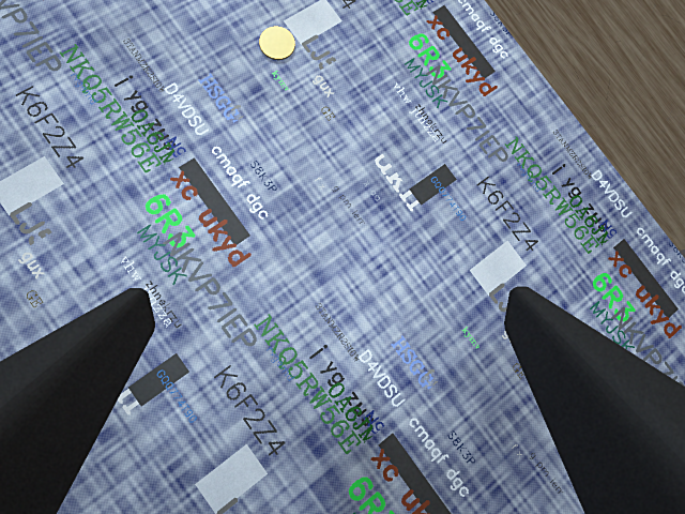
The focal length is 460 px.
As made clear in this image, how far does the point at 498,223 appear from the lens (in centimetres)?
31.7

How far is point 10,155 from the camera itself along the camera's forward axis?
279 mm

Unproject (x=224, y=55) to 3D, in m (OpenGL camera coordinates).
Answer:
(-0.079, 0.135, -0.309)

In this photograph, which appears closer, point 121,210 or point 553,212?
point 121,210

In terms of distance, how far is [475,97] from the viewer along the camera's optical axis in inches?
12.98

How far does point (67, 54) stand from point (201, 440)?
25.5 cm

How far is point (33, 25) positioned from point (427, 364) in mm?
331

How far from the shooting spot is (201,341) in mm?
277

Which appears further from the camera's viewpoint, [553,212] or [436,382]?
[553,212]

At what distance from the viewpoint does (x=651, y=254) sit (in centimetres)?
32.9

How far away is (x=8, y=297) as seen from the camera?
267 mm

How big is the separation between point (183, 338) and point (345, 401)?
0.10 m

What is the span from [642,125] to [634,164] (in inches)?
2.94

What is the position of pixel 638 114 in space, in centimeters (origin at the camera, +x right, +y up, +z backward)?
(44.7, 21.6, -69.8)

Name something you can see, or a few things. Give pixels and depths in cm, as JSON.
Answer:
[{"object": "coin", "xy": [276, 43], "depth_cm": 31.3}]

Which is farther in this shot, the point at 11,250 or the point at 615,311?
the point at 615,311

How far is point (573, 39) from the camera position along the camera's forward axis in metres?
0.71

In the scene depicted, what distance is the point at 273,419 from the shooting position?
27.6 centimetres
